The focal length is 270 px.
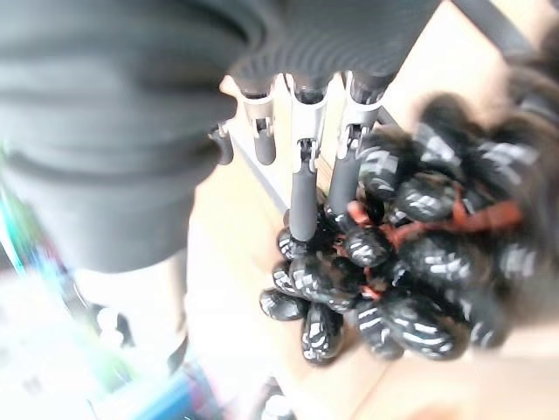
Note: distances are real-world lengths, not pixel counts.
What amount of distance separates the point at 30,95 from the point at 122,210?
0.112ft

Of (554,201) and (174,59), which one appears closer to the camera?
(174,59)

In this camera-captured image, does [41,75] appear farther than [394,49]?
No

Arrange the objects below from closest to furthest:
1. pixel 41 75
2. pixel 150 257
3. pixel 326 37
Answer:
pixel 41 75, pixel 326 37, pixel 150 257

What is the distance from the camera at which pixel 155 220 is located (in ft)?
0.274

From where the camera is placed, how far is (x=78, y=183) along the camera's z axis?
0.202 ft

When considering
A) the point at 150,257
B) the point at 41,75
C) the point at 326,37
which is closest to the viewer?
the point at 41,75

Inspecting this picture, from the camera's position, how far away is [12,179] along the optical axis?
62 millimetres

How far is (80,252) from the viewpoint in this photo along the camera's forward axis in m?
0.087

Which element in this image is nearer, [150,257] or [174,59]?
[174,59]

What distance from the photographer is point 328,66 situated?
7.4 cm

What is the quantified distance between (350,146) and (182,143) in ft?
0.269

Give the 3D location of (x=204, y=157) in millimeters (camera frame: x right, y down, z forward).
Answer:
(-17, -18, 76)

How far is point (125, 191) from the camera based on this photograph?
68 millimetres

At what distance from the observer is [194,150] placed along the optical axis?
7.1 centimetres

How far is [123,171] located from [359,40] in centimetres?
6.3

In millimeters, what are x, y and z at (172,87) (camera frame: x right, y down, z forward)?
(-17, -25, 52)

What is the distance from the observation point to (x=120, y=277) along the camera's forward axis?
102mm

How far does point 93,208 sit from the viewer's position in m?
0.071

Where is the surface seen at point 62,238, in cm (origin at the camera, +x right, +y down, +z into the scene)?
(-6.1, 0.5, 8.3)

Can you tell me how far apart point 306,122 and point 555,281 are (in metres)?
0.124

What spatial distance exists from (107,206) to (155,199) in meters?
0.011

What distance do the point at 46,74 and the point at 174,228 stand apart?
0.183 feet
